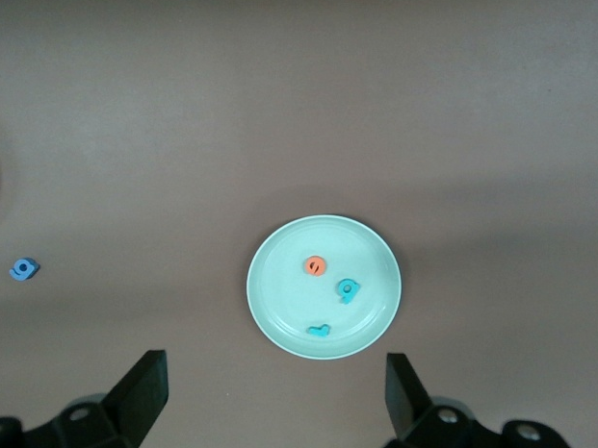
Guess how far the spot at pixel [121, 12] is from the lens.
Answer:
44.0 cm
How far apart are the green plate @ [284, 311] and the spot at pixel [265, 415] in real space, point to point?
Answer:
17.1 cm
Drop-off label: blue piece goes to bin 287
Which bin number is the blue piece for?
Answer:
The blue piece goes to bin 287.
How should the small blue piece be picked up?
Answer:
Pinch it gently by its sides.
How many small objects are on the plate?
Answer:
There are three small objects on the plate.
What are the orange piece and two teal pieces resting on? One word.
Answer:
Plate
